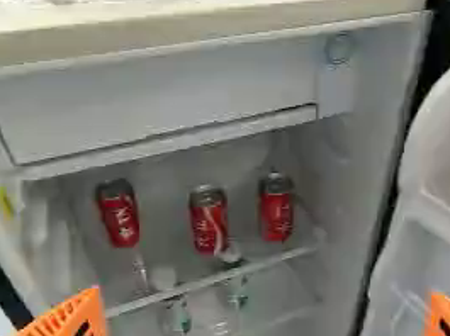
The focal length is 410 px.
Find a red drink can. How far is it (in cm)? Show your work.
Location: (275, 185)
Edge pixels: (275, 172), (275, 241)
Apparent size = 241 − 172 = 69 px
Actual size ≈ 11.4 cm
Depth = focal length × actual size / apparent size = 410 × 11.4 / 69 = 67.7 cm
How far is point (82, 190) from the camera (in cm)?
70.9
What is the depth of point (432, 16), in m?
0.379
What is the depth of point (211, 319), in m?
0.756
